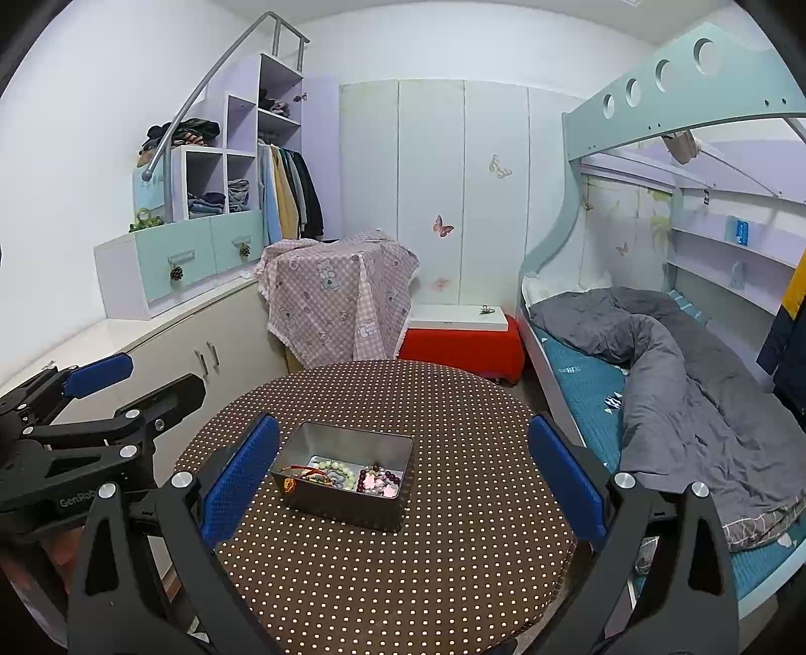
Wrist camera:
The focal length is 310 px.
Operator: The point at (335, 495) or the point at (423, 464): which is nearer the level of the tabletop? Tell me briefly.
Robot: It's the point at (423, 464).
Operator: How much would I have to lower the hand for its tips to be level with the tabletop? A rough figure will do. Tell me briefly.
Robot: The drop is 9 inches.
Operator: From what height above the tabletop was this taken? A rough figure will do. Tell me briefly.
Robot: The camera is at 12 inches.
